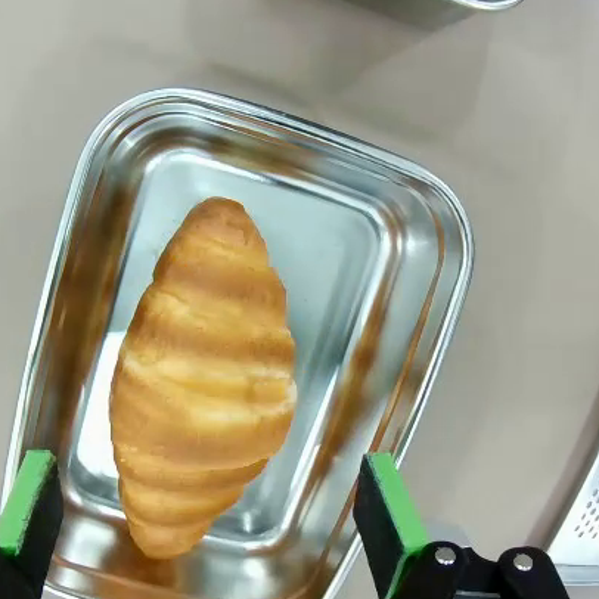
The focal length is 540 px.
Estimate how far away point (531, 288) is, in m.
0.217
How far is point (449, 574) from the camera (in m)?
0.081
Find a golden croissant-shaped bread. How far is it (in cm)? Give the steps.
Location: (201, 385)
Opposite edges: (114, 378), (292, 378)
Apparent size = 292 - 114 = 178 px
Actual size ~ 6.4 cm
Distance from the camera = focal length * actual size / apparent size = 540 * 6.4 / 178 = 19.4 cm
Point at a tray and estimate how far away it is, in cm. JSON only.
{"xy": [369, 241], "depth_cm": 20.8}
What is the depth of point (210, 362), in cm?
17.9
